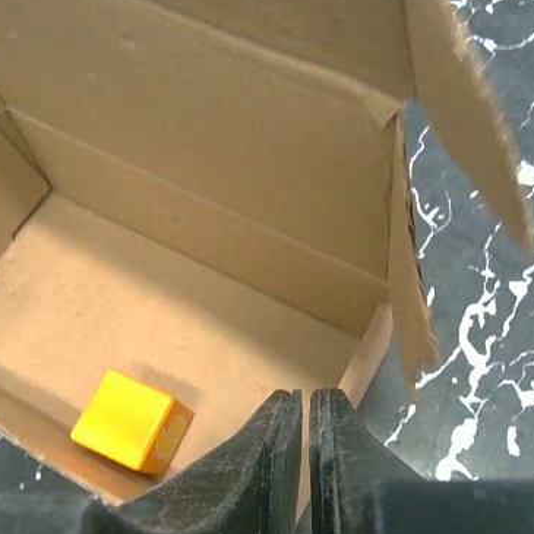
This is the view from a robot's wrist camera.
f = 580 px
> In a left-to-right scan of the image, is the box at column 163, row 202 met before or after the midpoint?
before
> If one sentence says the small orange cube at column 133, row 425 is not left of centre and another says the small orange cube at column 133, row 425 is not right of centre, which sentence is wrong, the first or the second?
the first
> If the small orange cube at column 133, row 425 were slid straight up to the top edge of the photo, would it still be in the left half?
yes
